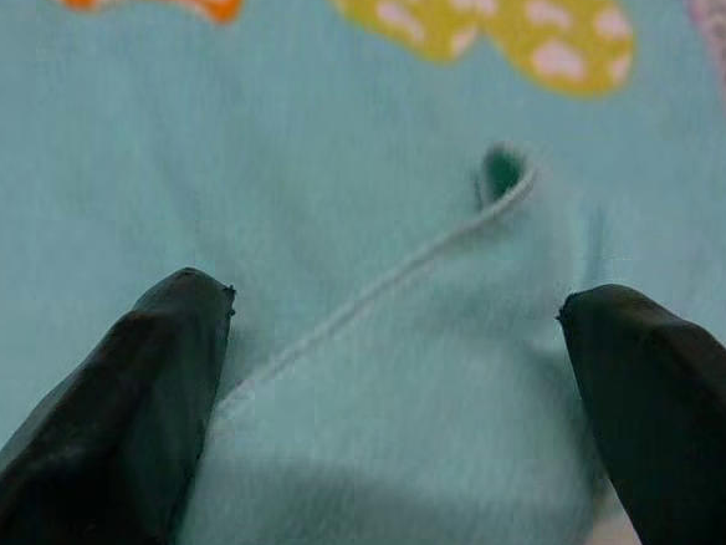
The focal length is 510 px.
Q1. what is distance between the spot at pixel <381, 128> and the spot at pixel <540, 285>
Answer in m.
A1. I'd say 0.061 m.

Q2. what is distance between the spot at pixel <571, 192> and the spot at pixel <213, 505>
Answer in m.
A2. I'd say 0.117 m.

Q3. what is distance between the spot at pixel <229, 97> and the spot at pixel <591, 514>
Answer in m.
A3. I'd say 0.126 m.

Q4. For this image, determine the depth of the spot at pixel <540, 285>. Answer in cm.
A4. 11.3 cm.

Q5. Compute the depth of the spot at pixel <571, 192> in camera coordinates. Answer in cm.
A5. The spot at pixel <571, 192> sits about 13.9 cm away.

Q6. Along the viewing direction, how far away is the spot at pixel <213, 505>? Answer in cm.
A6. Estimated at 7.7 cm.

